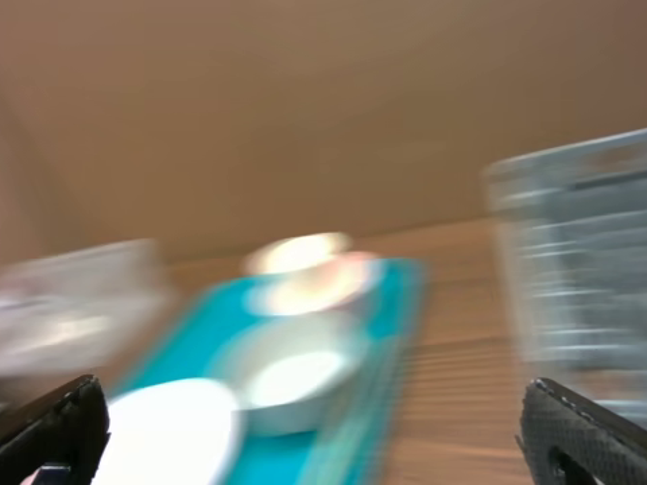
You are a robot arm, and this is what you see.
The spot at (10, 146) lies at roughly 86.7cm from the camera.
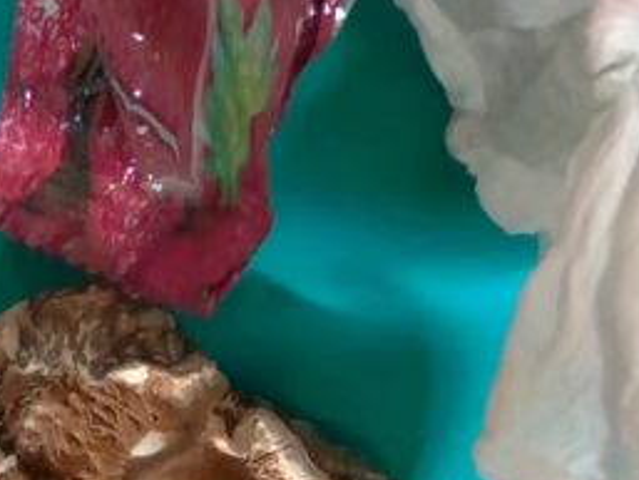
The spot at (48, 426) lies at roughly 9.4cm from the camera.
